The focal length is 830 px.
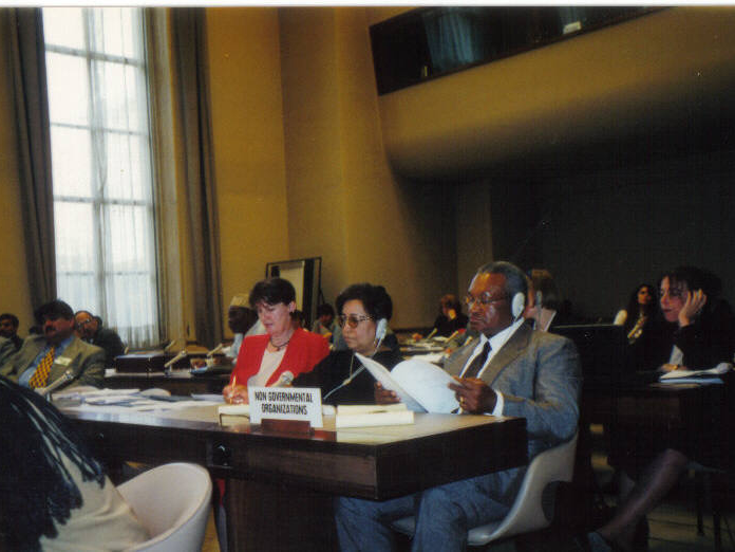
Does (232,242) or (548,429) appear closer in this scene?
(548,429)

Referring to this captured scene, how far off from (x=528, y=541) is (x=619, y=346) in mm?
1339

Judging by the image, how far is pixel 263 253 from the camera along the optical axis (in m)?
11.2

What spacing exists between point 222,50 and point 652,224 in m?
5.90

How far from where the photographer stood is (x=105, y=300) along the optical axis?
985 cm

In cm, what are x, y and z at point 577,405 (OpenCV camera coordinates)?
(57, 35, 228)

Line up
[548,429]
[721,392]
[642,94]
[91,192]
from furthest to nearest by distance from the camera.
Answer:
[91,192], [642,94], [721,392], [548,429]

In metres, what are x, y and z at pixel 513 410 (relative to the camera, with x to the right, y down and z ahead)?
(0.38, 0.35, 2.16)

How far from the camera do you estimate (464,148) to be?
10.1m

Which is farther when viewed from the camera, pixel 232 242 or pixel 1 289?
pixel 232 242

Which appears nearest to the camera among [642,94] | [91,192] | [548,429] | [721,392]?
[548,429]

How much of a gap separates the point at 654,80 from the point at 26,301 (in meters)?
6.97

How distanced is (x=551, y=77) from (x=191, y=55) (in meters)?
4.49

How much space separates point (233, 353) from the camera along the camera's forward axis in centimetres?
655

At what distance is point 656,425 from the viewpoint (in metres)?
3.16

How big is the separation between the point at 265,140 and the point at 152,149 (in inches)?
60.1

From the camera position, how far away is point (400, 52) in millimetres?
10234

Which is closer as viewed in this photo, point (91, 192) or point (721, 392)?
point (721, 392)

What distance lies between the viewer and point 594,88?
28.4 feet

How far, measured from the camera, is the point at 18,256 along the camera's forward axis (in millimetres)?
9120

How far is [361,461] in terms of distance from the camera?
1703 mm

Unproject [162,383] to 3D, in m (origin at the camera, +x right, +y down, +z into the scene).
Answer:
(-1.15, 0.60, 4.67)

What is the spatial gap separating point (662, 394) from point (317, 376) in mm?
1300
